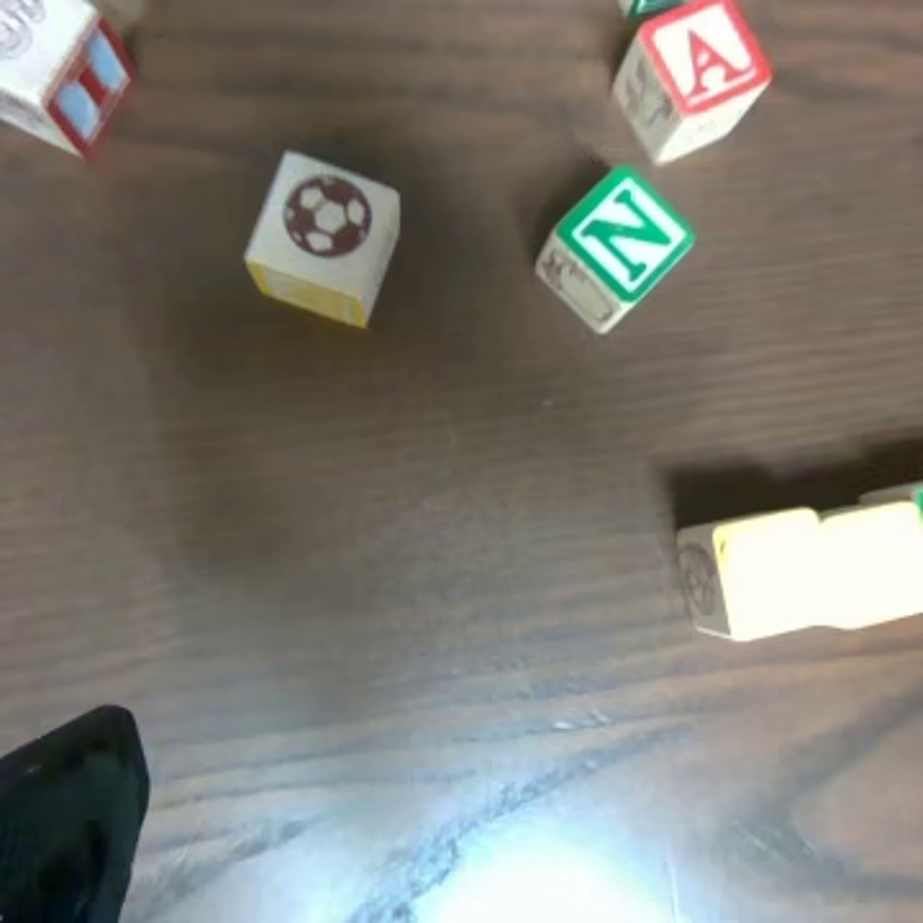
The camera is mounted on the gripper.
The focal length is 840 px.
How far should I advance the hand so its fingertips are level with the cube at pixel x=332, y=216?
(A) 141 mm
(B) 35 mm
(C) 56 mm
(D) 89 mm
A

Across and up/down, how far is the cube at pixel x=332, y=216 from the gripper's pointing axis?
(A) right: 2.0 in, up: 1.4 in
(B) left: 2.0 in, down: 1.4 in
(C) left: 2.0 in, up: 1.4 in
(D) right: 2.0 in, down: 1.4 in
C

